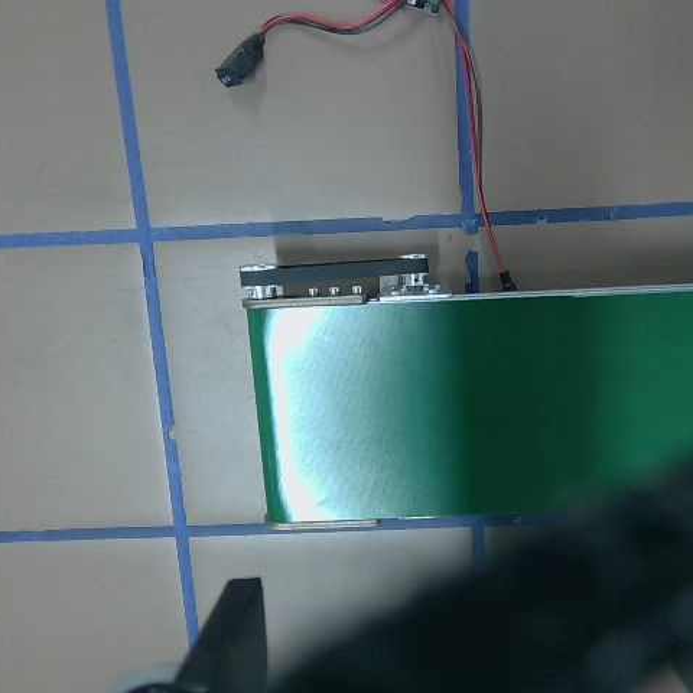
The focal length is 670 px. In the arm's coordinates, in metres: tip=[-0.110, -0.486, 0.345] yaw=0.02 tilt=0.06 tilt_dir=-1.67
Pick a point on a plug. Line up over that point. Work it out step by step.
Plug: at (243, 61)
Spot straight below the gripper: (434, 362)
Offset right in the image ≈ -0.126 m
Offset up in the image ≈ 0.200 m
Image right, in the arm's axes = (cos(yaw), sin(yaw)) = (cos(0.02), sin(0.02)) = (1.000, 0.020)
Image up, in the arm's axes = (-sin(yaw), cos(yaw)) = (-0.020, 1.000)
Move = offset right × image right + offset up × image up = -0.126 × (1.000, 0.020) + 0.200 × (-0.020, 1.000) = (-0.130, 0.197) m
Goal = tip + move = (-0.110, -0.486) + (-0.130, 0.197) = (-0.240, -0.289) m
Distance to move = √((-0.130)² + 0.197²) = 0.236 m
Already lined up (within 0.02 m)? 0.236 ≥ 0.02, so no
